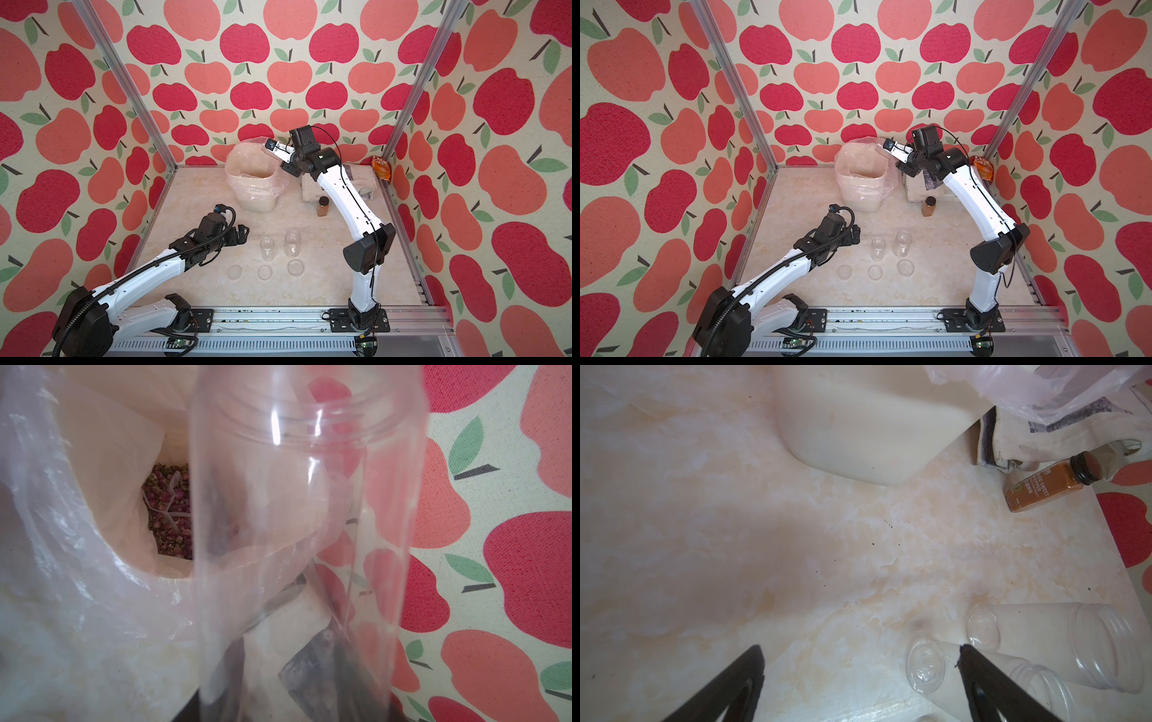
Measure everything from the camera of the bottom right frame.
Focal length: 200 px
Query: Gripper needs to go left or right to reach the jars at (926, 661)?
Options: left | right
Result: right
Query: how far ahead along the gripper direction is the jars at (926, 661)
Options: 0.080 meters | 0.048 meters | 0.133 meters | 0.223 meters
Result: 0.080 meters
